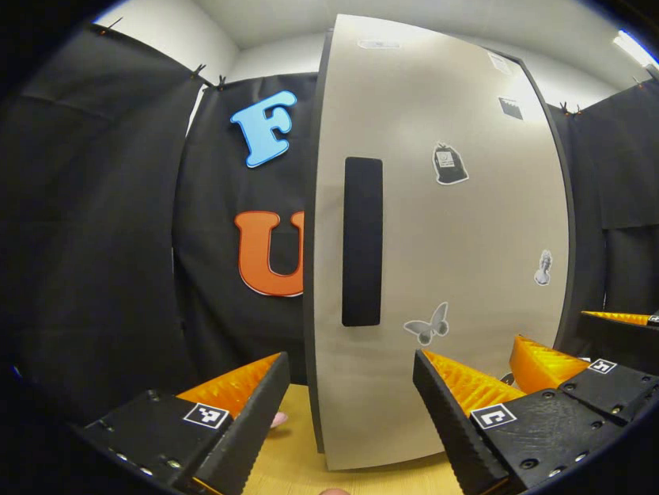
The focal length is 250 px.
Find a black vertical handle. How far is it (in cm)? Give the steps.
Pixel: (363, 169)
Edge pixels: (343, 241), (382, 242)
Size in pixels = √((382 - 343)² + (242 - 241)²) = 39 px
Actual size ≈ 4.0 cm
Distance from the camera = focal length · actual size / size in pixels = 250 · 4.0 / 39 = 25.6 cm
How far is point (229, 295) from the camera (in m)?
0.723
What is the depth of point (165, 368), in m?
0.560
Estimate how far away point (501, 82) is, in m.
0.274
